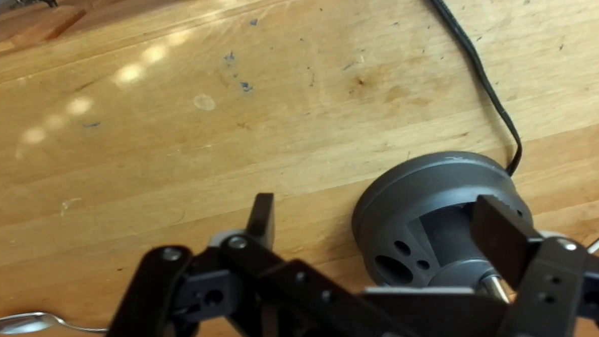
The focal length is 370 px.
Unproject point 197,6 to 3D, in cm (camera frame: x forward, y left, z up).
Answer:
(25.8, 7.1, 11.3)

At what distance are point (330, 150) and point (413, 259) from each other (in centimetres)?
12.0

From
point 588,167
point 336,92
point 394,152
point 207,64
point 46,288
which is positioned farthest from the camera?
point 46,288

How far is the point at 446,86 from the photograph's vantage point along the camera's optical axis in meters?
0.306

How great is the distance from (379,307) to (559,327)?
3.6 cm

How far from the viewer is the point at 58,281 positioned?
41.9 cm

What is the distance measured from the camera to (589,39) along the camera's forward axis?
0.950 feet

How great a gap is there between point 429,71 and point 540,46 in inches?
3.44

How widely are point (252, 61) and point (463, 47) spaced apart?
0.533 feet

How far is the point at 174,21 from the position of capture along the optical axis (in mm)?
261

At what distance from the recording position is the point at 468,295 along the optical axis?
0.095 metres

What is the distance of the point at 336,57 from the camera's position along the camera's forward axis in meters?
0.283

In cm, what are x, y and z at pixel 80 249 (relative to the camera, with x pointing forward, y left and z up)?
(39.0, 22.9, -8.5)

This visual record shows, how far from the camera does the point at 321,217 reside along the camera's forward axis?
39.0 cm

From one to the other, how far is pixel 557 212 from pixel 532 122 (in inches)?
5.71

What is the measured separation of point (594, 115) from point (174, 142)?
37.8cm

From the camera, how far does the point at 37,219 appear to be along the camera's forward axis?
0.360 meters

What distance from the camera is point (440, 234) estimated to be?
0.334 metres

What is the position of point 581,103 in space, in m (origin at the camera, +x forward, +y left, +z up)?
(0.327, -0.251, 0.058)

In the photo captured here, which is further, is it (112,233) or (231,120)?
(112,233)

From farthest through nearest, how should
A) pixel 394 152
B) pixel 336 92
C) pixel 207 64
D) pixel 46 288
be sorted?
1. pixel 46 288
2. pixel 394 152
3. pixel 336 92
4. pixel 207 64

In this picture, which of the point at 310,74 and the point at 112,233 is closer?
the point at 310,74

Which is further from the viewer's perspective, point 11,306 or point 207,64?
point 11,306
